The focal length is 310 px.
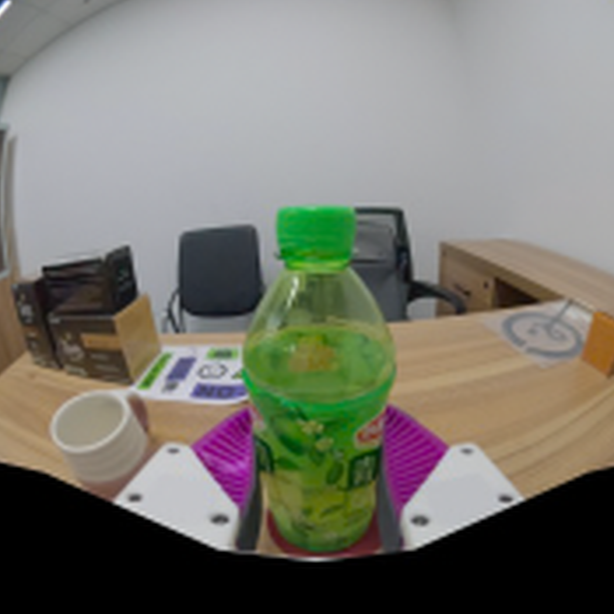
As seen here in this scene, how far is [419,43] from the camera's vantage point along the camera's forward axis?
114.5 centimetres

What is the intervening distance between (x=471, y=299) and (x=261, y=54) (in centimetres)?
154.1

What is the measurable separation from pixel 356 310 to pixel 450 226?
1.690 m

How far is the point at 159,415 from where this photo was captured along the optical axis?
0.293 metres

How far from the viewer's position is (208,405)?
12.39 inches

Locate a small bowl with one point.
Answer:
(545, 331)

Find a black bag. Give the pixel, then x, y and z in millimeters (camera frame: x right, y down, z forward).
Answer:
(89, 285), at (-263, -19, 300)

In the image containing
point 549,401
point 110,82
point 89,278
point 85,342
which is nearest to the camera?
point 549,401

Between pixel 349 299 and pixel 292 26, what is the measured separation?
1.800m

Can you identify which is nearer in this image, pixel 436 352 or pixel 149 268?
pixel 436 352

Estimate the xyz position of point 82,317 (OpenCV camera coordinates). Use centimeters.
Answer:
(-28.6, 2.0, 31.2)

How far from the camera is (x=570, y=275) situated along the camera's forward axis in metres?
0.639

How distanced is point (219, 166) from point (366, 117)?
792 millimetres

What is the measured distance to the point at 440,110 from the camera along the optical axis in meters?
1.299

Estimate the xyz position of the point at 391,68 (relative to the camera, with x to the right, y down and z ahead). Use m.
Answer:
(0.442, -1.260, 1.213)

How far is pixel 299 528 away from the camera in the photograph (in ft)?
0.383

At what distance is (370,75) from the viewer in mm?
1232

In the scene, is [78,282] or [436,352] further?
[436,352]

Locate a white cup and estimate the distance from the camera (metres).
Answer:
(92, 433), 0.193 metres

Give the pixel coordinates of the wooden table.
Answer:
(503, 401)

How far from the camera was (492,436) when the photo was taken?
226 mm

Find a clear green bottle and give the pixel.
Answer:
(317, 384)
